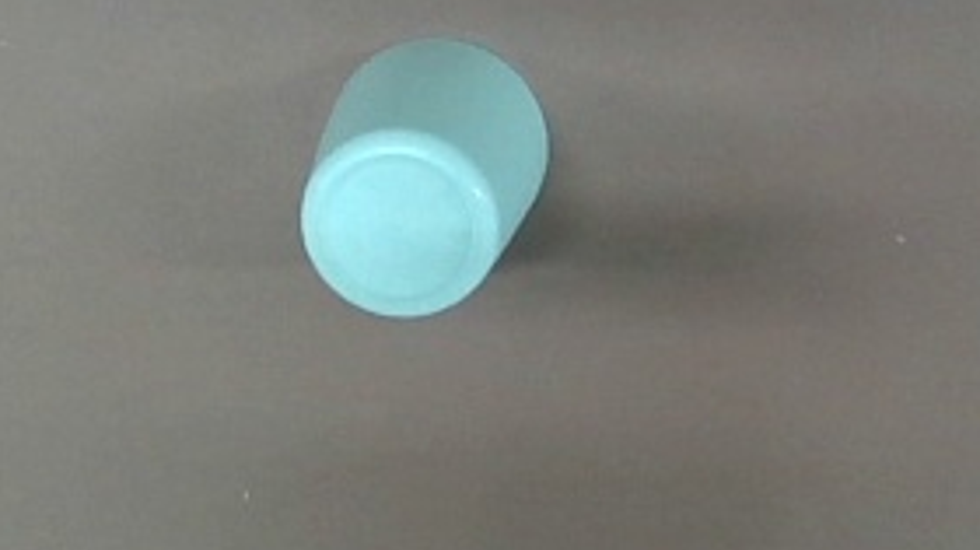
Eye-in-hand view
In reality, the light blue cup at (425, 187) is 0.064 metres wide.
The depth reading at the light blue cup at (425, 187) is 0.380 metres.
